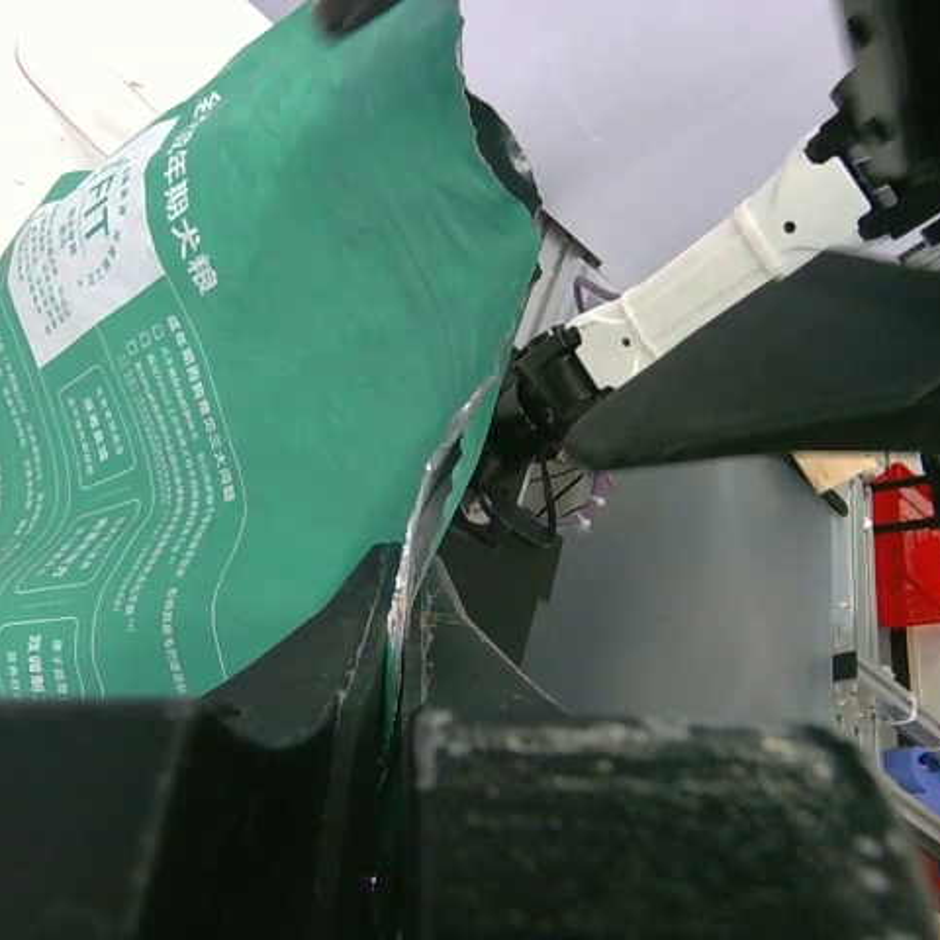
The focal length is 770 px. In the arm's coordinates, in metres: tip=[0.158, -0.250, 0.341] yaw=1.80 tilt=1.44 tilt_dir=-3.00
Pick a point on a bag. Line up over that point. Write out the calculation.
Bag: at (190, 400)
Where the gripper would land: (74, 778)
Gap right in the image: about -0.038 m, after correcting for the viewing angle (in raw pixels, the point is right of the landing spot)
Gap up in the image: about 0.049 m
Image right, in the arm's axes = (cos(yaw), sin(yaw)) = (cos(1.80), sin(1.80)) = (-0.227, 0.974)
Image up, in the arm's axes = (-sin(yaw), cos(yaw)) = (-0.974, -0.227)
Move = gap right * image right + gap up * image up = -0.038 * (-0.227, 0.974) + 0.049 * (-0.974, -0.227) = (-0.039, -0.048) m
New position = tip + move = (0.158, -0.250) + (-0.039, -0.048) = (0.119, -0.298) m
Length of the move = sqrt((-0.039)^2 + (-0.048)^2) = 0.062 m
Already lined up (within 0.02 m)? 0.062 >= 0.02, so no
